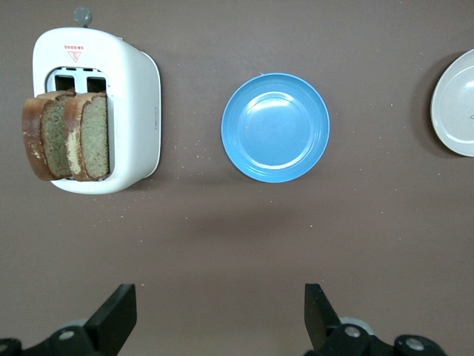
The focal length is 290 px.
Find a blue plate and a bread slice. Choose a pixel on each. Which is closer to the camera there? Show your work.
Blue plate: at (275, 119), depth ≈ 53.6 cm
Bread slice: at (86, 135), depth ≈ 33.1 cm
Compare the depths: 33.1 < 53.6
Closer to the camera: bread slice
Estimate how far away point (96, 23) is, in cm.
50.3
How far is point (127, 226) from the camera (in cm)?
58.6
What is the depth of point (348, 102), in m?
0.537
